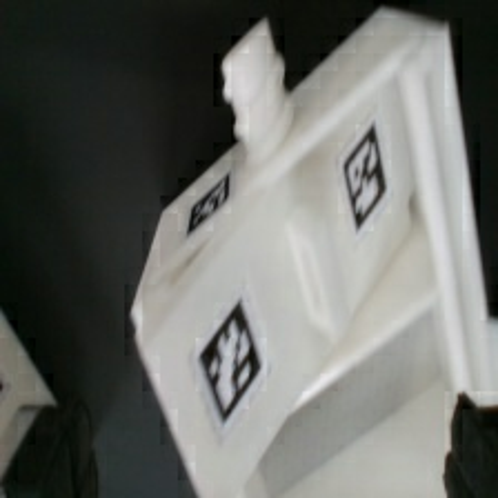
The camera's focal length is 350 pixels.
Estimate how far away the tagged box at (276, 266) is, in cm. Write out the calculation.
Real size ≈ 13.2 cm
Edges: (141, 282), (479, 244)
Size in pixels = √((479 − 141)² + (282 − 244)²) = 340 px
Distance from the camera = focal length × real size / size in pixels = 350 × 13.2 / 340 = 13.6 cm
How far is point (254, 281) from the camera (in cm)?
13.7
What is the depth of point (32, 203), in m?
0.180
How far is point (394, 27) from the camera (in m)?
0.141
